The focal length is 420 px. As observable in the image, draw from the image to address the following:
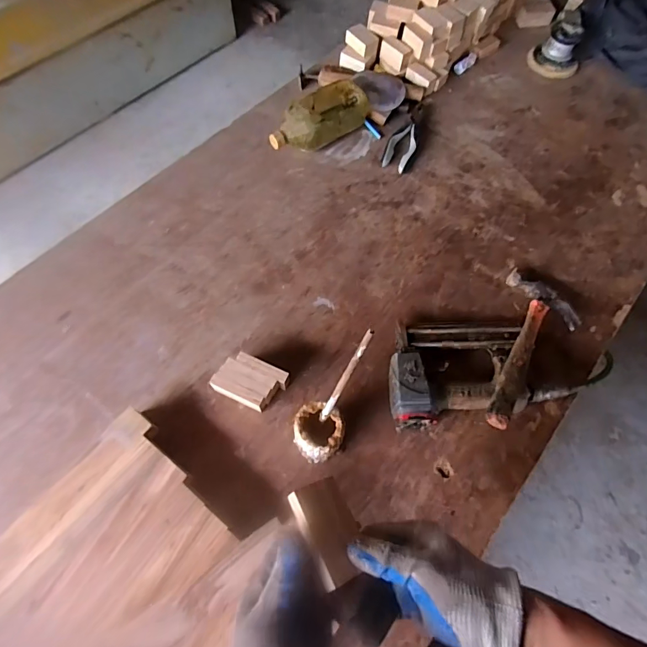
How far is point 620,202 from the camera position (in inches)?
32.00

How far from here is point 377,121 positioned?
86.3 cm

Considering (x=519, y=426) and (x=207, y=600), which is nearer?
(x=207, y=600)

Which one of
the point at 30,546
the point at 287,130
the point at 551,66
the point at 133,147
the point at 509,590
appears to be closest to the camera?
the point at 509,590

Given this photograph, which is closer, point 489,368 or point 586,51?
point 489,368

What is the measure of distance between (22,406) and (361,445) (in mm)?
502

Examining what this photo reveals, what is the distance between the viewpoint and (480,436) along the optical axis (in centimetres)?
62.8

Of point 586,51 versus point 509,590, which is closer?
point 509,590

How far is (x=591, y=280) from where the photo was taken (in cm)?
74.4

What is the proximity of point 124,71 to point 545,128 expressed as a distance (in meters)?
1.56

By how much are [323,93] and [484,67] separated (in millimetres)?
422

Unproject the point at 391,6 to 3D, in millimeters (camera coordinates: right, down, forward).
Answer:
(143, -671, 870)

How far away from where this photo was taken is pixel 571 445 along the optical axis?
1343 mm

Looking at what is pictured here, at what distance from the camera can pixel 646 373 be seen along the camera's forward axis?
4.608 feet

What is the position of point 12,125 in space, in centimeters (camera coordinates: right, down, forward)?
(-108.2, -68.8, 144.1)

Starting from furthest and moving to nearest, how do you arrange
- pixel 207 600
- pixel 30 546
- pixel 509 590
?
pixel 30 546, pixel 207 600, pixel 509 590

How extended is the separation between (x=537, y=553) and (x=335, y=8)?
2.48 meters

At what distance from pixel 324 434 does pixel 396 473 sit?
143 mm

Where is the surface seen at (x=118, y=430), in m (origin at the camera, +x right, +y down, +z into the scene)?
(-0.282, 0.146, 0.582)

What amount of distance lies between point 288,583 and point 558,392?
0.48 metres

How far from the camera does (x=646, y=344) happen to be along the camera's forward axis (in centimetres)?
140.7

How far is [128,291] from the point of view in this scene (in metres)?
0.70

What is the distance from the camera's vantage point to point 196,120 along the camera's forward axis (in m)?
1.72
